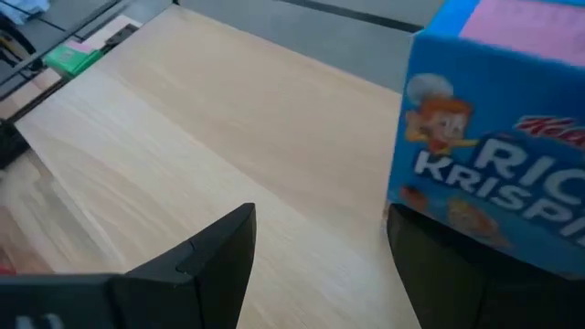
[request] depth of the spot at [15, 240]
A) 12.5 cm
B) 38.5 cm
C) 67.5 cm
D) 21.9 cm
[reply] B
[request] Estimate the distance between the camera and the blue box @ [494, 174].
A) 7.0 cm
B) 13.0 cm
C) 2.0 cm
D) 3.8 cm
[reply] A
[request] Which is the more faraway one, the spot at [75, 234] or the spot at [314, 210]?
A) the spot at [75, 234]
B) the spot at [314, 210]
[reply] A
[request] What's the depth of the spot at [341, 87] in this frame?
A) 20.8 cm
B) 36.2 cm
C) 63.0 cm
[reply] A
[request] Tell me how much more distant the spot at [146, 205] is than the spot at [421, 235].
A) 11.2 cm
B) 24.4 cm
[reply] A
[request] Distance from camera to the spot at [286, 233]: does it exceed 35 cm?
A) No
B) Yes
[reply] A
[request] Not the pixel distance, the real one: how far is the blue box @ [494, 174] from the spot at [75, 234]?
A) 32.2 cm
B) 63.8 cm
C) 45.3 cm
[reply] C
